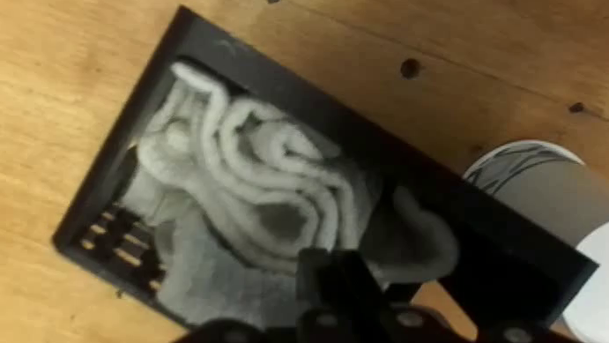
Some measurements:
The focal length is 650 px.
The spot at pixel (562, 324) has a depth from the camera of 0.237 meters.
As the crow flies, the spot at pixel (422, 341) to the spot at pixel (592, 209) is 0.140 meters.
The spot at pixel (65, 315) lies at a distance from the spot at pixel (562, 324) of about 0.224 meters.
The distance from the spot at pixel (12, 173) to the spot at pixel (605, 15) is 0.279 meters.
